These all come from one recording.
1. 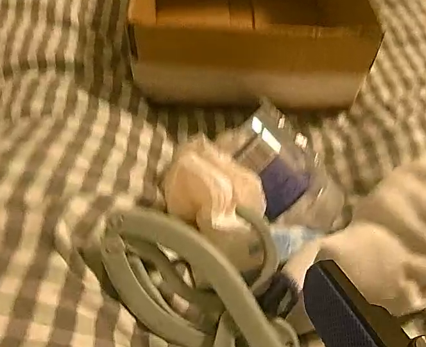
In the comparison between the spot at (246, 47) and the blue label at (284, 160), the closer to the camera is the blue label at (284, 160).
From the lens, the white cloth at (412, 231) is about 178 millimetres away.
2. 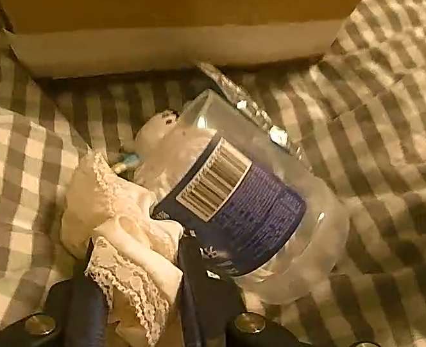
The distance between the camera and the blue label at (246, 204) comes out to 151 millimetres.
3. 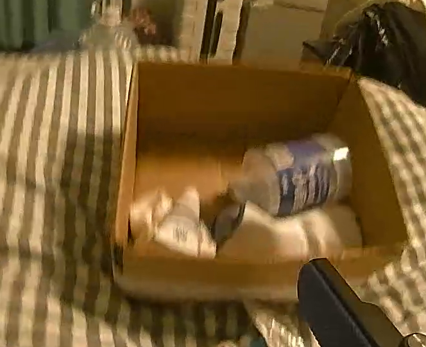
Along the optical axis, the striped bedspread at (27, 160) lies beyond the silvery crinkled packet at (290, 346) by 61 millimetres.
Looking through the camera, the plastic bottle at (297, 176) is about 326 millimetres away.
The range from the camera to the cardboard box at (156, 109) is 384 millimetres.
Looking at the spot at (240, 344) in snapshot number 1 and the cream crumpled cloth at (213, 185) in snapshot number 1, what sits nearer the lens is the spot at (240, 344) in snapshot number 1.
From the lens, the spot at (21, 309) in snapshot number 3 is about 240 millimetres away.
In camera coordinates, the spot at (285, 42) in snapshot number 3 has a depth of 1856 millimetres.
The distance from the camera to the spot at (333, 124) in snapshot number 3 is 407 millimetres.
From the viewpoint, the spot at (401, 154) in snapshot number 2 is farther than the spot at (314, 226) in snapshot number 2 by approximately 44 millimetres.
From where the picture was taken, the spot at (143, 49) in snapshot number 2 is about 218 millimetres away.
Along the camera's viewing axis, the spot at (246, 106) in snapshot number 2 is 197 millimetres out.
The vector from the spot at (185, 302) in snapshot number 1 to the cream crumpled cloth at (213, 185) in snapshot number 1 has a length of 62 millimetres.
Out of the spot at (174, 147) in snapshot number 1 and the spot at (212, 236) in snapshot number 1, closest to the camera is the spot at (212, 236) in snapshot number 1.
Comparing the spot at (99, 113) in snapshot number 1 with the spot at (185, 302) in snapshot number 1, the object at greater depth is the spot at (99, 113) in snapshot number 1.
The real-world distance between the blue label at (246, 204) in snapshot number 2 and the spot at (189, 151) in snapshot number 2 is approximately 30 millimetres.
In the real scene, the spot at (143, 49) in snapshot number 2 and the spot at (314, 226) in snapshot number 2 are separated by 136 millimetres, point to point.
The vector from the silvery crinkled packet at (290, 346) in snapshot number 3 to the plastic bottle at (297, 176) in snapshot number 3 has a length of 136 millimetres.
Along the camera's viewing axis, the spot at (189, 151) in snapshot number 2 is 147 millimetres out.
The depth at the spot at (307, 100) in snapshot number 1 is 358 millimetres.
